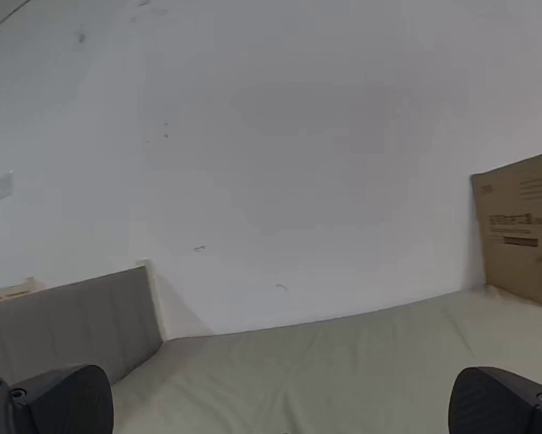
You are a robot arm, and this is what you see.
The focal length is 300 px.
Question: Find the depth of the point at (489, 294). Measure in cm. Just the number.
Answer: 96.5

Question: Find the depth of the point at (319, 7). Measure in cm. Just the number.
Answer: 126.7

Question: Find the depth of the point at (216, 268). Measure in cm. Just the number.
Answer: 129.7

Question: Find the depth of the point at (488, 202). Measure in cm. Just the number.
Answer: 104.9

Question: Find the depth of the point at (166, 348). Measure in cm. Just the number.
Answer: 114.4

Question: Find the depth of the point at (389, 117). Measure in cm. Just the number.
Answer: 121.2

